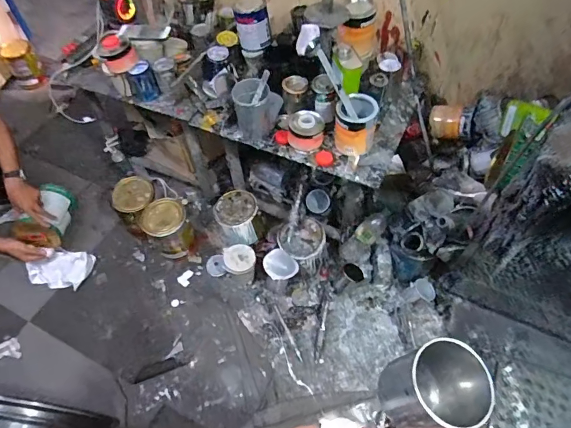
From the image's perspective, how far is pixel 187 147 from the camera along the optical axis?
1.449 m

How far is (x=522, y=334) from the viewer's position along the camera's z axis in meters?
1.316

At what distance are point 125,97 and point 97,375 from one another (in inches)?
35.88

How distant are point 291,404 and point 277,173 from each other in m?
0.754

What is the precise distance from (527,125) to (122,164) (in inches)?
58.44

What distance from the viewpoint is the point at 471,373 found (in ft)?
1.094

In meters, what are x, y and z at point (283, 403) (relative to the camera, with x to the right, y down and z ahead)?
(-0.008, 0.599, 1.260)

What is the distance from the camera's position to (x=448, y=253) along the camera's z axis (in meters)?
1.275

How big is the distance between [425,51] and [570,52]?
378mm

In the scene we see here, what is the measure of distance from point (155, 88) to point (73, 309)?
864mm

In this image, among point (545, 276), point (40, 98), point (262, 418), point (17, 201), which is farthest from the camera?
point (40, 98)

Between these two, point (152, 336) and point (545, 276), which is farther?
point (152, 336)

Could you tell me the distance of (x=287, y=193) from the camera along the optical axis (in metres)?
1.450

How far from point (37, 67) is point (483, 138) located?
7.367ft

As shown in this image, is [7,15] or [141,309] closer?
[141,309]

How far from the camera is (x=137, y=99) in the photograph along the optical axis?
126.6cm

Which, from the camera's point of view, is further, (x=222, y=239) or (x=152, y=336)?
(x=222, y=239)

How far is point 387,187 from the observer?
134.6 cm

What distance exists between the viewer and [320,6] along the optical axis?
3.323 feet

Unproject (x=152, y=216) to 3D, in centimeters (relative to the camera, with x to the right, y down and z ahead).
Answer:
(-48.6, 0.9, 146.0)

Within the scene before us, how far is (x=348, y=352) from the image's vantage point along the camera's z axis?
1.358 m

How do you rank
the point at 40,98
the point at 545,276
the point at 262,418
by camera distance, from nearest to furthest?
the point at 545,276
the point at 262,418
the point at 40,98

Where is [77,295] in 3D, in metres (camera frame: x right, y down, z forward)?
(-0.785, 0.308, 1.502)
